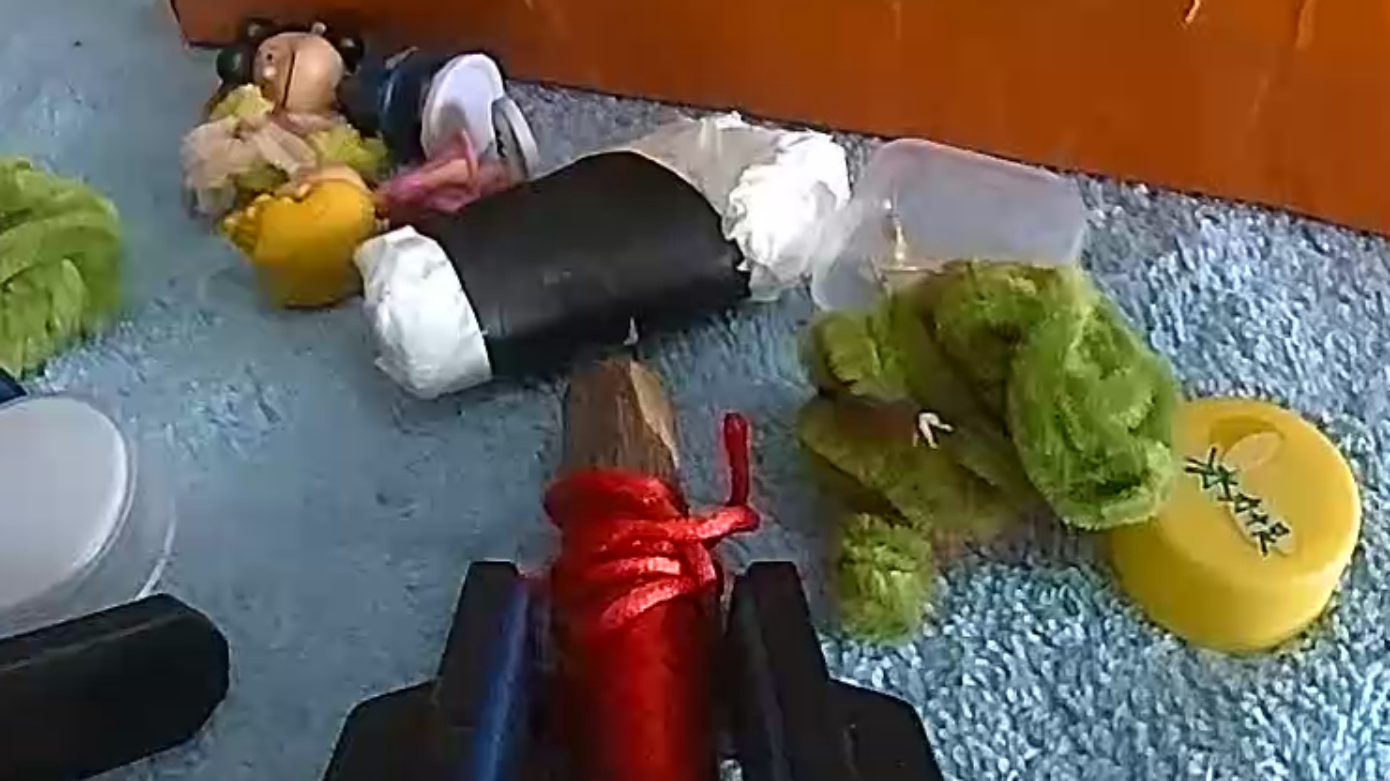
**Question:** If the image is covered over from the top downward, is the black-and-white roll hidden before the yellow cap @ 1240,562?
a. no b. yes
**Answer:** b

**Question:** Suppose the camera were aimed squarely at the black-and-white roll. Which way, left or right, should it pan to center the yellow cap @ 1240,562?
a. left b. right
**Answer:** b

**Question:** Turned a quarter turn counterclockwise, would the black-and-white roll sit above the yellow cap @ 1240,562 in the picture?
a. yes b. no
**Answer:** b

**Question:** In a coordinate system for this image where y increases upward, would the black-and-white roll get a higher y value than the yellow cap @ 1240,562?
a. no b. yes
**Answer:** b

